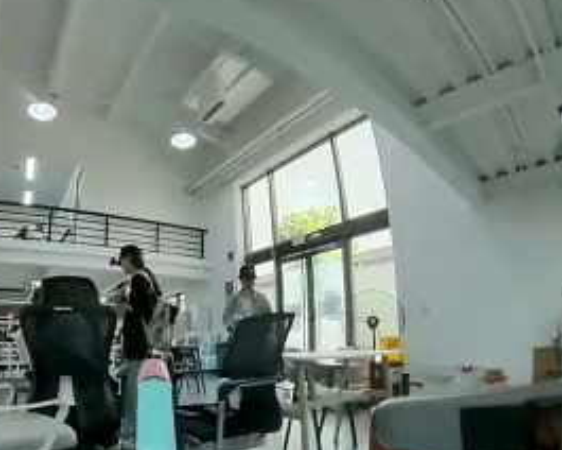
<question>How far into the scene is pixel x=225, y=45, counting from the camera (feet)?</question>
<answer>roughly 15.9 feet</answer>
<question>Please compute the straight-line distance between pixel x=64, y=49 and pixel x=5, y=130. Report lengths in feet.</question>
<answer>roughly 5.9 feet</answer>
<question>Quick one: depth of pixel x=64, y=49 (feet)?</question>
<answer>roughly 13.4 feet</answer>
